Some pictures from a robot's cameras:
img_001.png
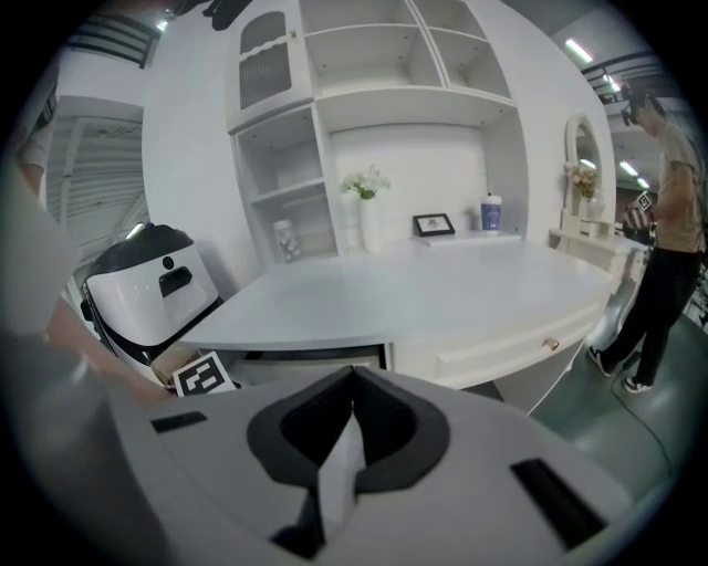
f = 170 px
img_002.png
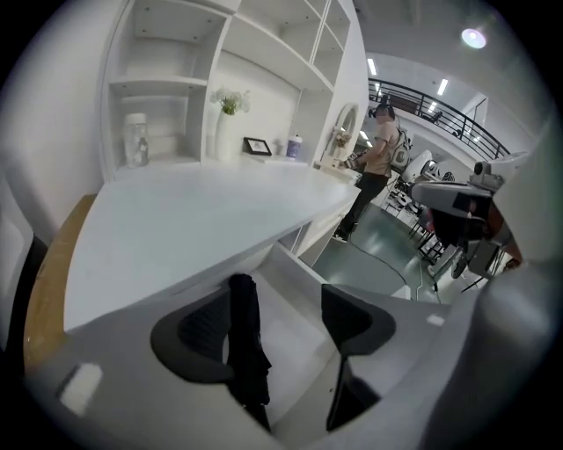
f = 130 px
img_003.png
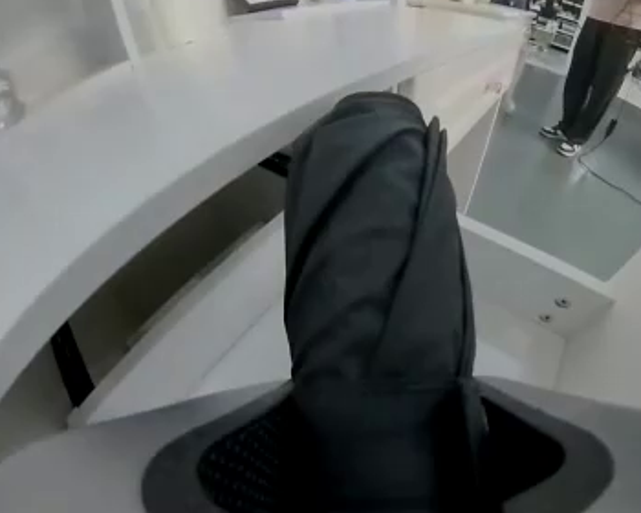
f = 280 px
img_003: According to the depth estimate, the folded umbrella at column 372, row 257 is 3.9 in from the camera.
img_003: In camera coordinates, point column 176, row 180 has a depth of 4.0 in.
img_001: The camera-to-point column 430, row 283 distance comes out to 11.3 in.
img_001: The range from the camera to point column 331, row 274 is 16.0 in.
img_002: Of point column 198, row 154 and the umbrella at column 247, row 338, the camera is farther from point column 198, row 154.
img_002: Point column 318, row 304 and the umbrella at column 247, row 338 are 7.2 in apart.
